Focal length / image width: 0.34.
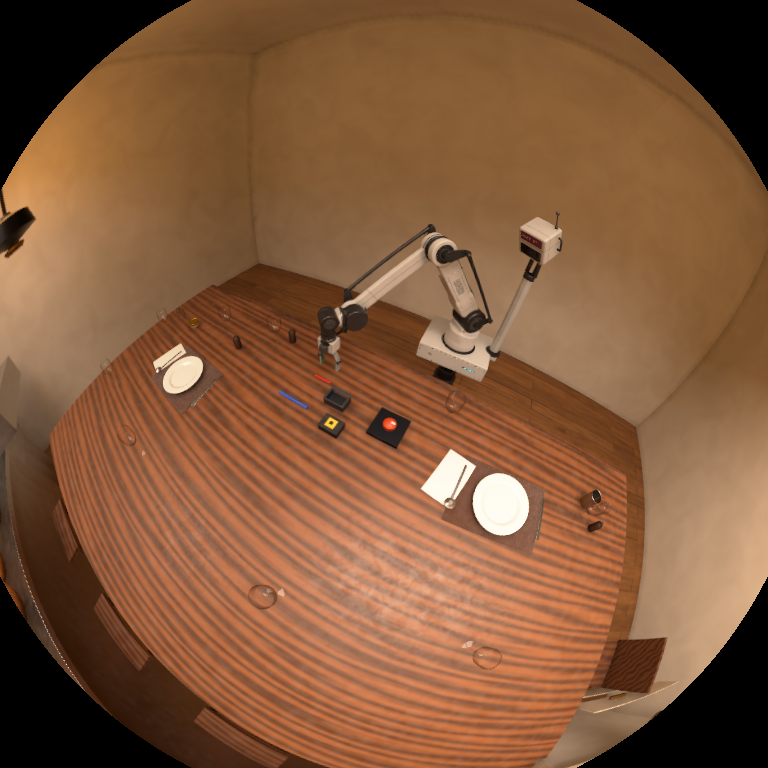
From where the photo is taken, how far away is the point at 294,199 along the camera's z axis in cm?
248.7

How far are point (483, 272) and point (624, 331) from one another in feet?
5.244

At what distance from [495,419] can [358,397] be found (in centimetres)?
65.3

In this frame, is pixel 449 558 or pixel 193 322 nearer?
pixel 449 558

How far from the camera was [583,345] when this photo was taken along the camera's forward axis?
82.88 inches

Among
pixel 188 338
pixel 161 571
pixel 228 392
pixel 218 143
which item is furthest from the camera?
pixel 218 143

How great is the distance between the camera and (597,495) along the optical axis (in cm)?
83.3

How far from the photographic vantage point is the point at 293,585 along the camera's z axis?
0.622m

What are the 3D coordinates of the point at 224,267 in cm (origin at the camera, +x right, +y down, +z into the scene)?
(-227.2, -165.9, 294.2)

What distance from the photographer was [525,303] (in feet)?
7.204

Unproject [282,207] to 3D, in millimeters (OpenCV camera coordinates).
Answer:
(-1314, -2285, 2629)

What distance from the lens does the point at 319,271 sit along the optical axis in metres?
3.131

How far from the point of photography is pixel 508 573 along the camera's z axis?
2.280 feet

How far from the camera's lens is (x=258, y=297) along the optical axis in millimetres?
2859

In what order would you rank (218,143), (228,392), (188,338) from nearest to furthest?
(228,392)
(188,338)
(218,143)

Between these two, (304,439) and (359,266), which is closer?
(304,439)

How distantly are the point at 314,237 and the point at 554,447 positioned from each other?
3232 millimetres

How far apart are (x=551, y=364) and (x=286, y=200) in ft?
12.258

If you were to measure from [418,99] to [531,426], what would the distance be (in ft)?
8.890

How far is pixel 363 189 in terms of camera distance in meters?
2.120

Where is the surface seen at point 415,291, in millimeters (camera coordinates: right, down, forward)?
(348, -1023, 2726)

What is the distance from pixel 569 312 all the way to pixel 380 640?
276.9 centimetres

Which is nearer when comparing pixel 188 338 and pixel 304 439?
pixel 304 439
